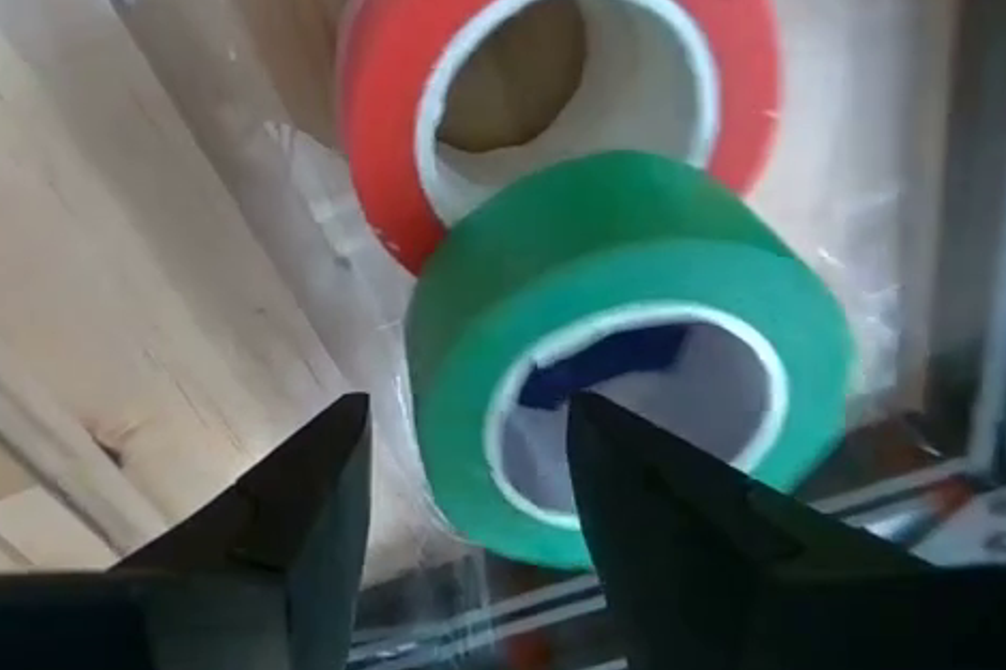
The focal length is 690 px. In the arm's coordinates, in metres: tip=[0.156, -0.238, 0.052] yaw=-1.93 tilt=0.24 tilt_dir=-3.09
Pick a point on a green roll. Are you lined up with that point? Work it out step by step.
Green roll: at (626, 352)
Going straight down, the gripper lands at: (478, 418)
Gap right in the picture: about 0.023 m
Gap up in the picture: about 0.010 m
Picture right, in the arm's axes = (cos(yaw), sin(yaw)) = (cos(-1.93), sin(-1.93)) = (-0.352, -0.936)
Picture up, in the arm's axes = (-sin(yaw), cos(yaw)) = (0.936, -0.352)
Move = gap right * picture right + gap up * picture up = 0.023 * (-0.352, -0.936) + 0.010 * (0.936, -0.352) = (0.001, -0.025) m
New position = tip + move = (0.156, -0.238) + (0.001, -0.025) = (0.157, -0.263) m
Distance to move = sqrt(0.001^2 + (-0.025)^2) = 0.025 m
Lined up (within 0.02 m)? 0.025 >= 0.02, so no
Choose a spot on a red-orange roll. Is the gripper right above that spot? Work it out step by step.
Red-orange roll: at (574, 43)
Going straight down, the gripper lands at: (478, 418)
Gap right in the picture: about 0.026 m
Gap up in the picture: about 0.044 m
Picture right, in the arm's axes = (cos(yaw), sin(yaw)) = (cos(-1.93), sin(-1.93)) = (-0.352, -0.936)
Picture up, in the arm's axes = (-sin(yaw), cos(yaw)) = (0.936, -0.352)
Move = gap right * picture right + gap up * picture up = 0.026 * (-0.352, -0.936) + 0.044 * (0.936, -0.352) = (0.032, -0.040) m
New position = tip + move = (0.156, -0.238) + (0.032, -0.040) = (0.188, -0.278) m
Distance to move = sqrt(0.032^2 + (-0.040)^2) = 0.051 m
Lined up (within 0.02 m)? 0.051 >= 0.02, so no
